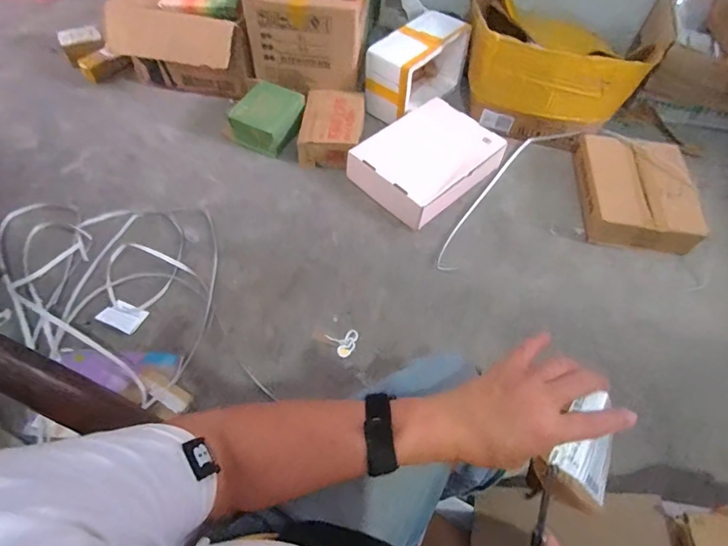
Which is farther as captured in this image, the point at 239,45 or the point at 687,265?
the point at 239,45

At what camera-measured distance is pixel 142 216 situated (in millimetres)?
1181

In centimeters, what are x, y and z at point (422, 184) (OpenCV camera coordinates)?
(15.6, -23.6, 116.0)

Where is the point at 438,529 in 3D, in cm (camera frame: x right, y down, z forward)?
(14.3, 49.4, 86.2)

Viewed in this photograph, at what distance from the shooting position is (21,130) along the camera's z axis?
1.307 m

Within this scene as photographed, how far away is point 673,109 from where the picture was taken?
1434mm

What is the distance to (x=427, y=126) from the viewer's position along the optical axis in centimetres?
128.5

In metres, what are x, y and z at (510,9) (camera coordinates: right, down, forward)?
(0.482, -0.870, 1.430)

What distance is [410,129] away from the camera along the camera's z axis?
127.5 centimetres

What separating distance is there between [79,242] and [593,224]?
4.337 ft

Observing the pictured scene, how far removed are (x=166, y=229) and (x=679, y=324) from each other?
1.334 m

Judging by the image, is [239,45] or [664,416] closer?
[664,416]

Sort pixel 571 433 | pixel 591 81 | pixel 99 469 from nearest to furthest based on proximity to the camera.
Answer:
1. pixel 99 469
2. pixel 571 433
3. pixel 591 81

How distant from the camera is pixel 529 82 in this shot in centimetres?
126.5

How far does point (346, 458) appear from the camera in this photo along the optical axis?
1.180 feet

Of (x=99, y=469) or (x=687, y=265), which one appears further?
(x=687, y=265)

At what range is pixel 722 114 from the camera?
1.376 m

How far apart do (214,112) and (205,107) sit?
0.042m

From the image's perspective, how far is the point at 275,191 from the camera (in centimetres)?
123.4

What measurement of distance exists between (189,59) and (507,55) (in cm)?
92.1

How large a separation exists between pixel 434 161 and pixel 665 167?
633 mm

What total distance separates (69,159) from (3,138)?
24.2 cm

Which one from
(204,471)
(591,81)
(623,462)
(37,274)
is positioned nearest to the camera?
(204,471)
